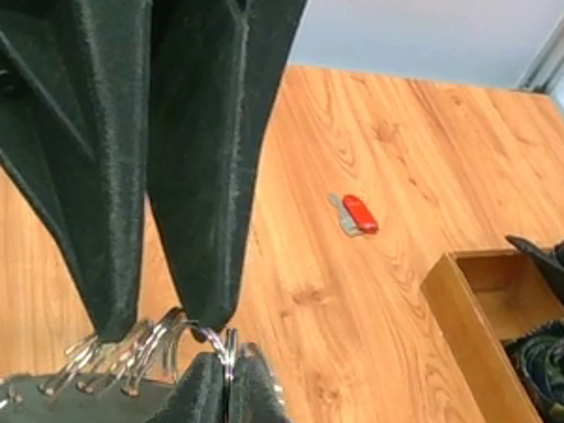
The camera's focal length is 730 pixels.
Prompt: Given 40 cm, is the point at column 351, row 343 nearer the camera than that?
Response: no

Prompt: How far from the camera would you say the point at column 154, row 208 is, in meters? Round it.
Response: 0.18 m

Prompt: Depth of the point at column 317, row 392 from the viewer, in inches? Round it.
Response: 21 in

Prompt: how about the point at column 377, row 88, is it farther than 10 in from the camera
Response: yes

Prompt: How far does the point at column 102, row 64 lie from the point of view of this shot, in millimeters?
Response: 140 mm

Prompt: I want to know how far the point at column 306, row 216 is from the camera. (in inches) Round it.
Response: 26 in

